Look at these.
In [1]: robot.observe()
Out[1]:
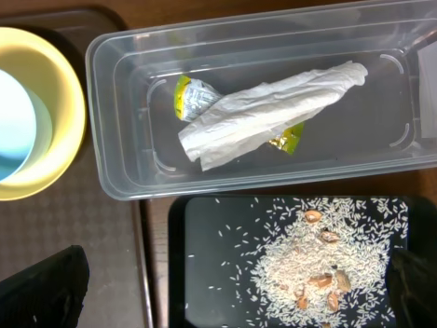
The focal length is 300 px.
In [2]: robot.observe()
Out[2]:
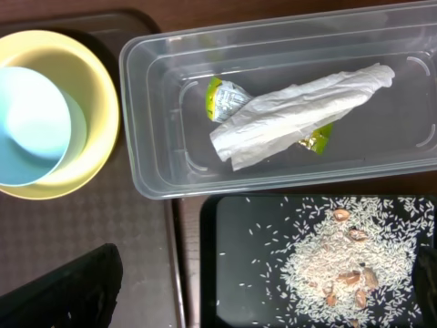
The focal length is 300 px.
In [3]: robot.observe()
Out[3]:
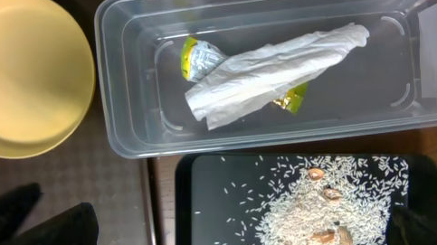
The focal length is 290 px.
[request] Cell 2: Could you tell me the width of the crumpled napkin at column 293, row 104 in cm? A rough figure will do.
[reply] approx. 5 centimeters
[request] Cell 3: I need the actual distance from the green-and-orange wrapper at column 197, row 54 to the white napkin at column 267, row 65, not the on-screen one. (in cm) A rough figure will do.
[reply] approx. 7 centimeters
